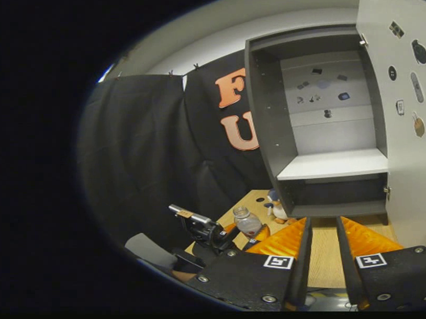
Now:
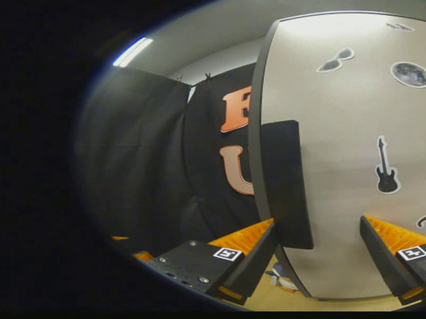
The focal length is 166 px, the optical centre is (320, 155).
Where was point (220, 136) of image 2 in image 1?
[219, 111]
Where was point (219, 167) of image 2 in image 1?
[222, 133]
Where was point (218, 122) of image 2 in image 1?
[215, 100]
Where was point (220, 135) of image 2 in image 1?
[219, 110]
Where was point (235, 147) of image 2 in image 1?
[233, 117]
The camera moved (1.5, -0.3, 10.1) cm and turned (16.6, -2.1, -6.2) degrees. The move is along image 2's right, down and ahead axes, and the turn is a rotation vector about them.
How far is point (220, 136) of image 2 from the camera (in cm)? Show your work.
Match in image 1: (219, 111)
Lens distortion: too large to triangulate
Depth: about 90.3 cm
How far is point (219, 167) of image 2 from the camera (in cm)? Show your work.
Match in image 1: (222, 133)
Lens distortion: too large to triangulate
Depth: about 95.3 cm
